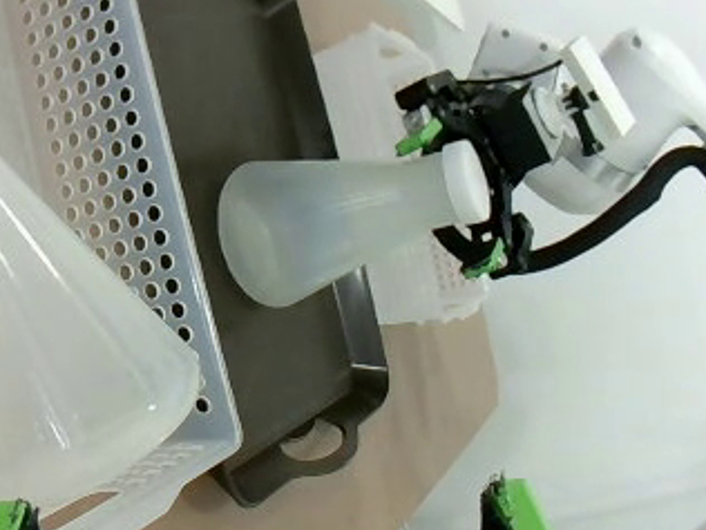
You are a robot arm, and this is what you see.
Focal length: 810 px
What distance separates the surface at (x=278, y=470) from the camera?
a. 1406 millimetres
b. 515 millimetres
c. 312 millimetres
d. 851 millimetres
b.
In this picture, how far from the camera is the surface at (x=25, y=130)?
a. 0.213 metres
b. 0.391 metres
b.
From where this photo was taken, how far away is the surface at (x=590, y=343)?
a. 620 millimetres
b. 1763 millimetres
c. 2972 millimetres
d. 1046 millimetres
b.
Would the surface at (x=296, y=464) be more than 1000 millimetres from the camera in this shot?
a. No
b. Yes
a.
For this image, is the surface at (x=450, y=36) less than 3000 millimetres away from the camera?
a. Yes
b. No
a.
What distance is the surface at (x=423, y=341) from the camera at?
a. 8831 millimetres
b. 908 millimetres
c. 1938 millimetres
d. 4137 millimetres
b.
